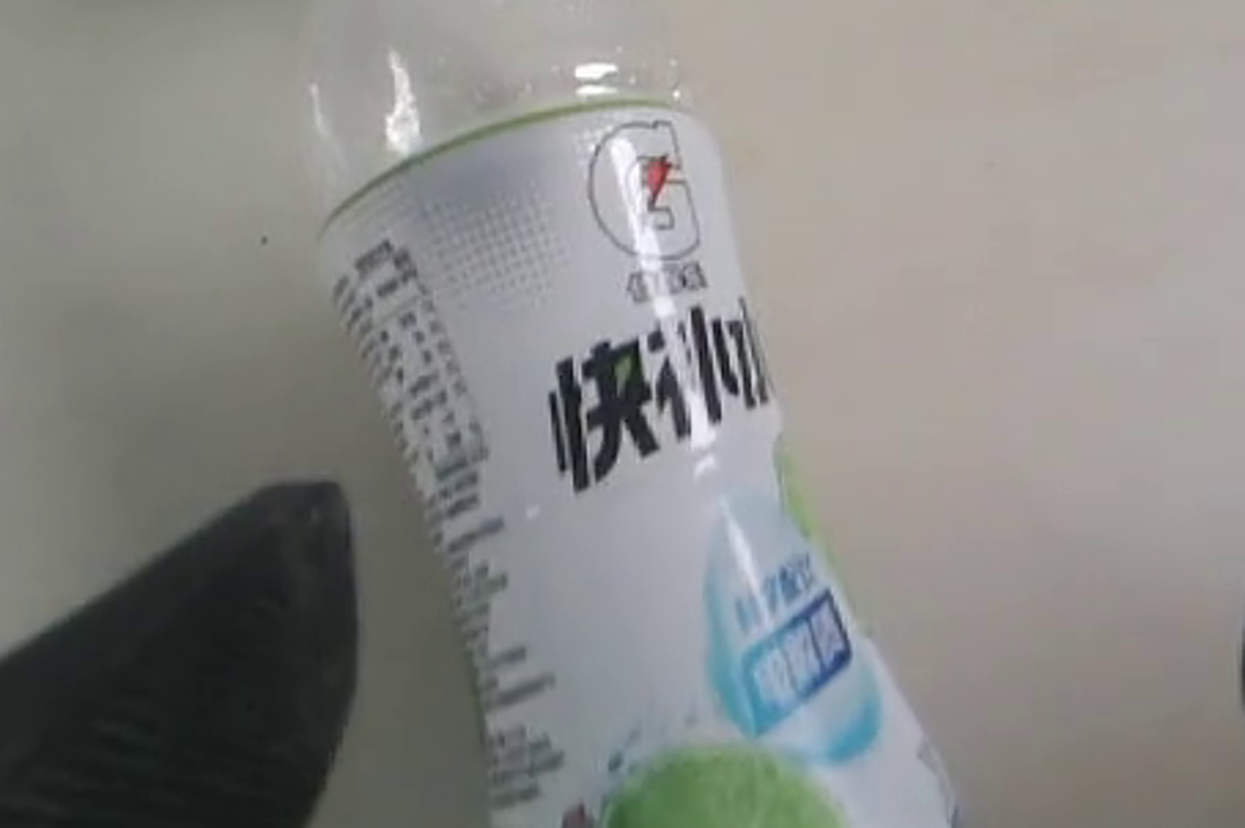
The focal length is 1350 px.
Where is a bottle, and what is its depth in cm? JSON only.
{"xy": [717, 774], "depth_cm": 18.0}
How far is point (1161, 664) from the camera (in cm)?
27.5
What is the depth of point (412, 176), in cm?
19.9
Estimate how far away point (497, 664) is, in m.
0.191
